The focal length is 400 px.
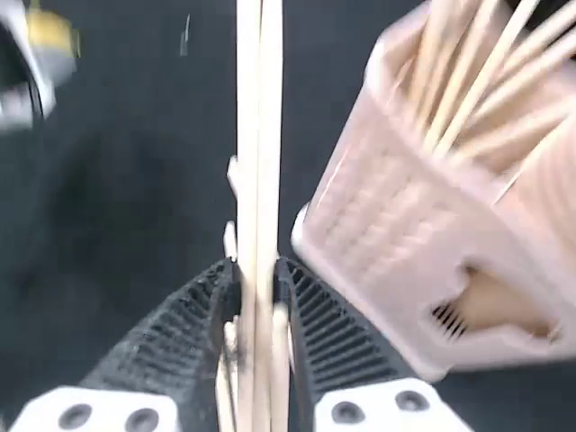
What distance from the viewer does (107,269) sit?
0.27 meters

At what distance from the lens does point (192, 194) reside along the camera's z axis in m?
0.29

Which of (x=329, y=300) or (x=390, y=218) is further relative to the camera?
(x=390, y=218)

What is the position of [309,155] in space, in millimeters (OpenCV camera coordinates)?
(10, -49, 323)

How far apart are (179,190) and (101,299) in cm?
8.9

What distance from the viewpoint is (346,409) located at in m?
0.08

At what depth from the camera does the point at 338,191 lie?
222 millimetres

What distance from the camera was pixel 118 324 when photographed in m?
0.25

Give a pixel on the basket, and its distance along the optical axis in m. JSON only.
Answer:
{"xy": [396, 234], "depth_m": 0.205}

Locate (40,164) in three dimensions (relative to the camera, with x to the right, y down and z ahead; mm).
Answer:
(-178, -36, 284)

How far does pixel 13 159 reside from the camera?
0.28 m

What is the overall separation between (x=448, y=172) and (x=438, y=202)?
0.02 metres

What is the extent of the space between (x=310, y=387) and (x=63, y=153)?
277 millimetres

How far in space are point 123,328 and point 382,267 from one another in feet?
0.54

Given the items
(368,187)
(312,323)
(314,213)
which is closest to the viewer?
(312,323)

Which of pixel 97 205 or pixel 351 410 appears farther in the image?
pixel 97 205

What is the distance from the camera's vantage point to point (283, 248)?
0.29 metres

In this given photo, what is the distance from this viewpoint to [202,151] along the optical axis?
30.9 centimetres
